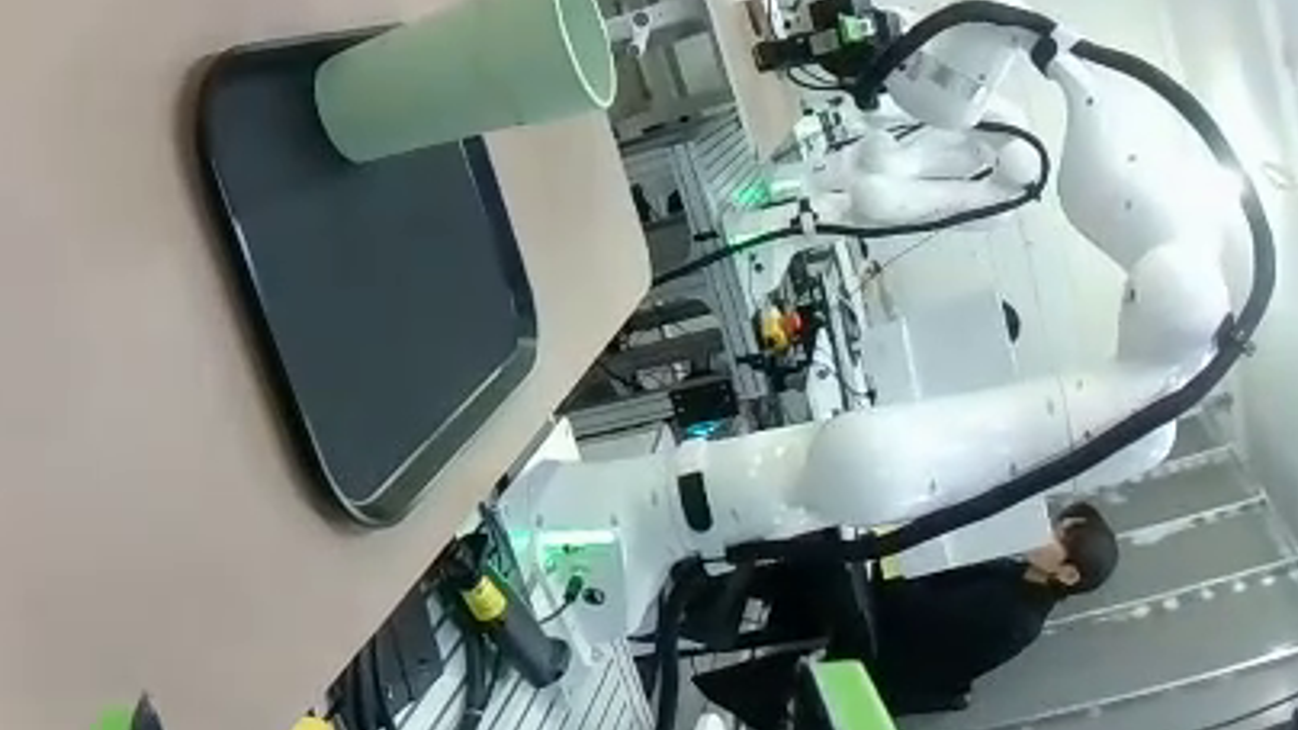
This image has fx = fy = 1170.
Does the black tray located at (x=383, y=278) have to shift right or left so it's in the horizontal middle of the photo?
Right.
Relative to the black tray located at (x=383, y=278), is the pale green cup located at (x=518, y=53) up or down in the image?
Up.
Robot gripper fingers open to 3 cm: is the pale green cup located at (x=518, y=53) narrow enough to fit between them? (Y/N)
N.
